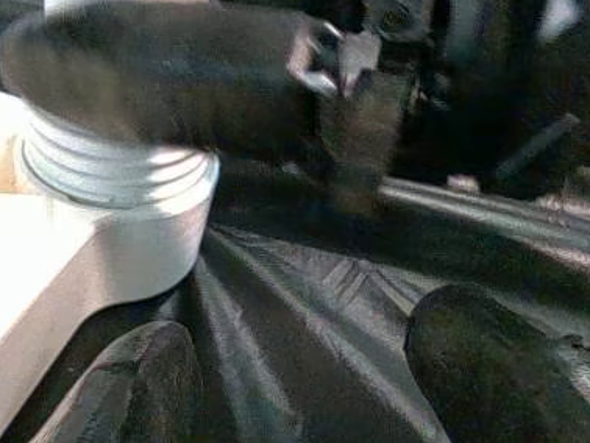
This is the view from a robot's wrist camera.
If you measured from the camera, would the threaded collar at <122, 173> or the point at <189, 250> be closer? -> the threaded collar at <122, 173>
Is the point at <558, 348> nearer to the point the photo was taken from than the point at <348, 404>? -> yep
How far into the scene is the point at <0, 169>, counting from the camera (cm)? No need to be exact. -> about 16 centimeters
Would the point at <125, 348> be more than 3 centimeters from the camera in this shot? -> yep
